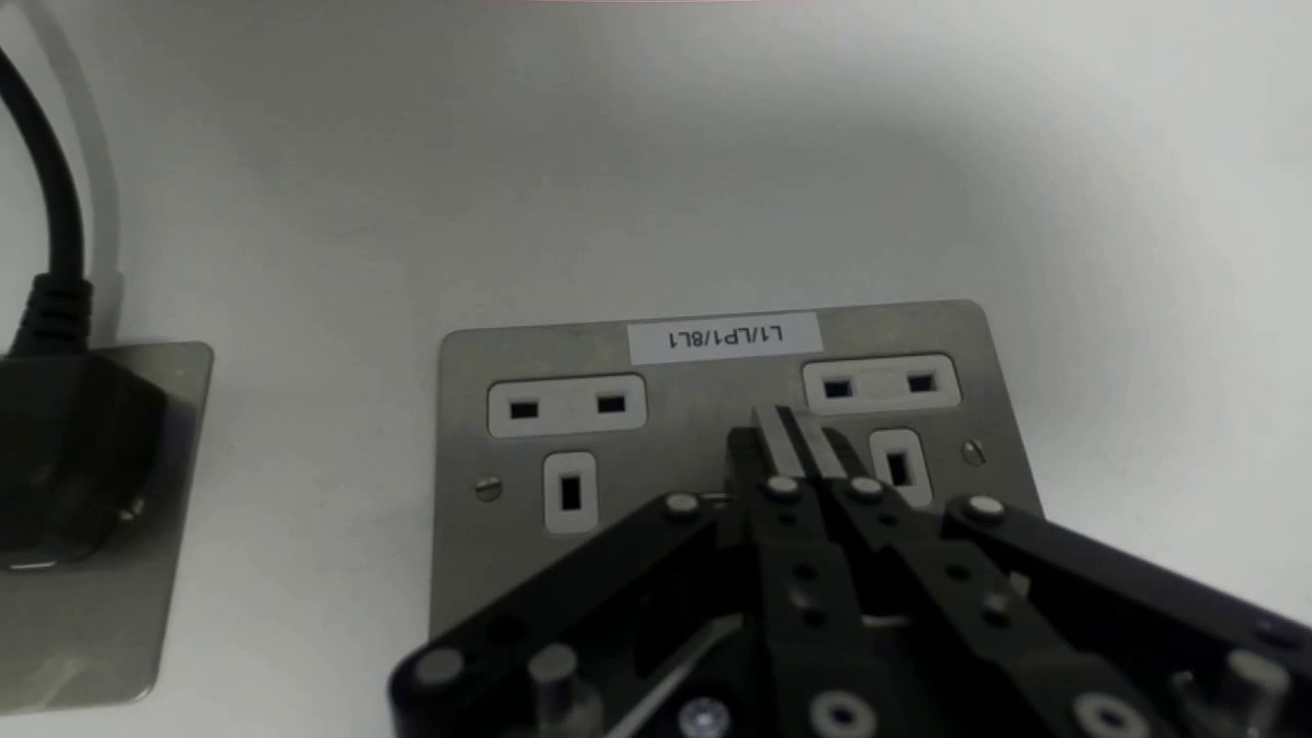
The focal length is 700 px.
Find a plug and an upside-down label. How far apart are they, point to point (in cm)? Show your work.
Plug: at (72, 452), depth ~ 15.2 cm
Upside-down label: at (726, 338), depth ~ 18.7 cm
Gap across the image ~ 14.8 cm
Depth gap = 18.7 - 15.2 = 3.5 cm
Straight-line distance = sqrt(gap across the image**2 + depth gap**2) = sqrt(14.8**2 + 3.5**2) = 15.2 cm
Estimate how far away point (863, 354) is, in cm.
18.6
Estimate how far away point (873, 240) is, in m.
0.199
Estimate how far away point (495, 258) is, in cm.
19.6
